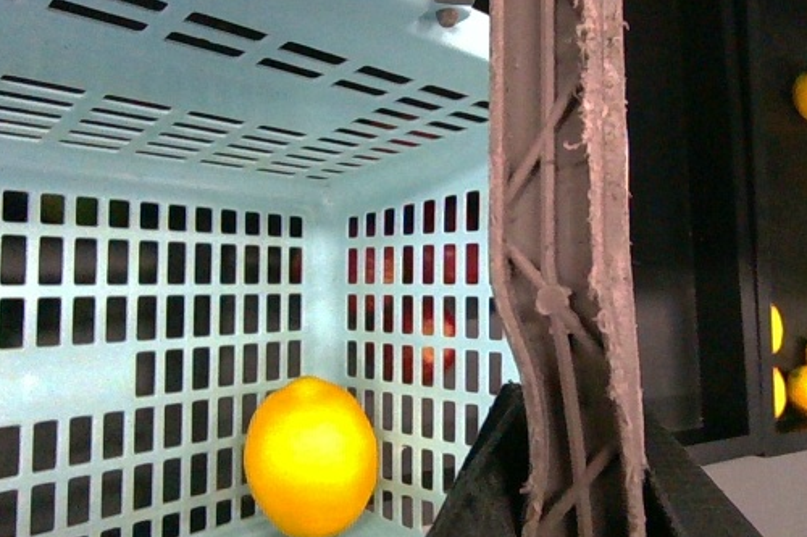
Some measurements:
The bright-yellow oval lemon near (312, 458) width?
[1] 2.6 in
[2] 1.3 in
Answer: 1
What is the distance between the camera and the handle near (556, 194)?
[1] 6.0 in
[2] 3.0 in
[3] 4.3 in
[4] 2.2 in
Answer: 2
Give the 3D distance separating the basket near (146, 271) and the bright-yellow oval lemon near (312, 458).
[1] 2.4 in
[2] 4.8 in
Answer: 2
